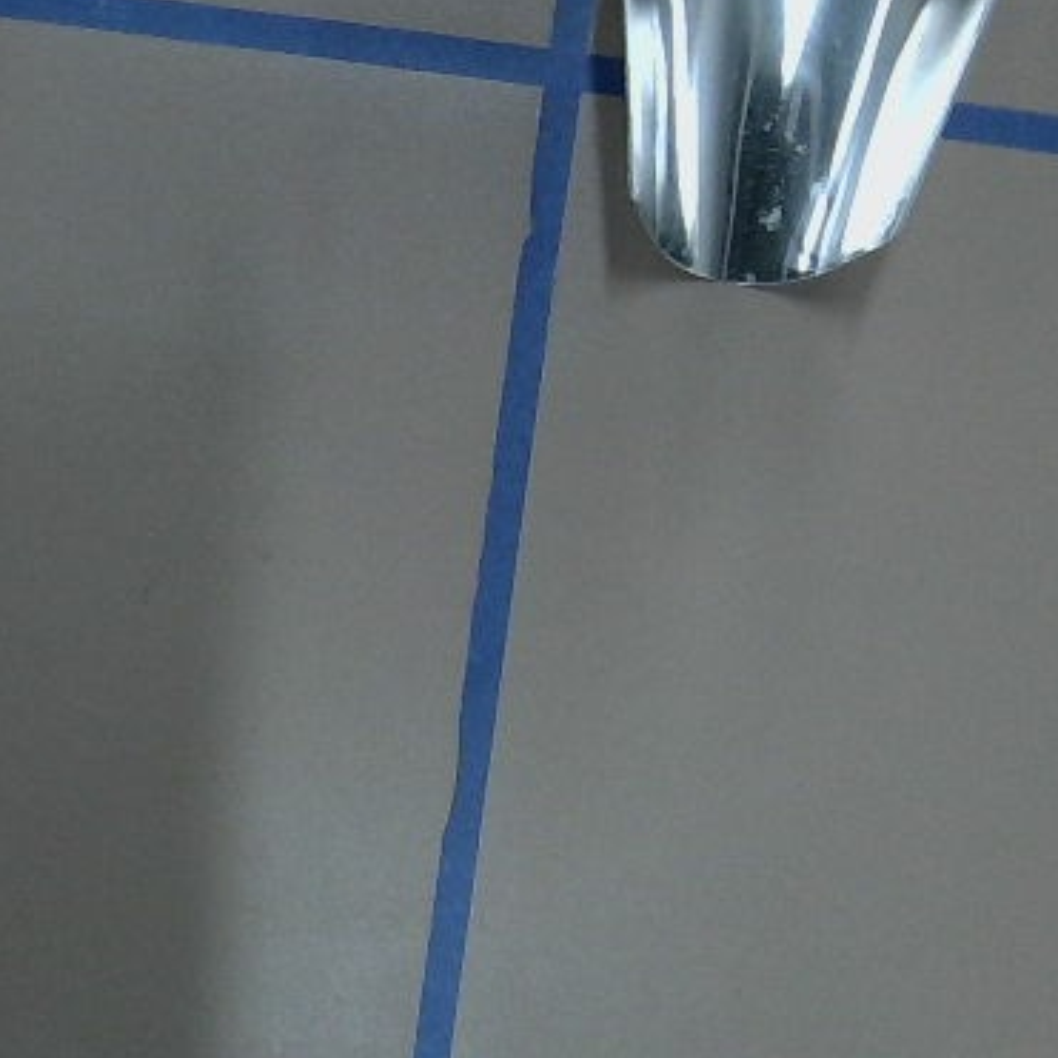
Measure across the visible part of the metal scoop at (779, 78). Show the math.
True size ≈ 8.0 cm
Opposite edges: (628, 78), (959, 78)
Size in pixels = 959 − 628 = 331 px
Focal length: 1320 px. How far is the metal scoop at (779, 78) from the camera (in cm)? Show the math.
Distance from the camera = focal length × true size ÷ size in pixels = 1320 × 8.0 ÷ 331 = 31.9 cm
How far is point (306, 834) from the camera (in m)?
0.36
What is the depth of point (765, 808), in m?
0.36
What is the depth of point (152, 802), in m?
0.36
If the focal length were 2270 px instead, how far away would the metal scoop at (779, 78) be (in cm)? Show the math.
Distance from the camera = focal length × true size ÷ size in pixels = 2270 × 8.0 ÷ 331 = 54.9 cm
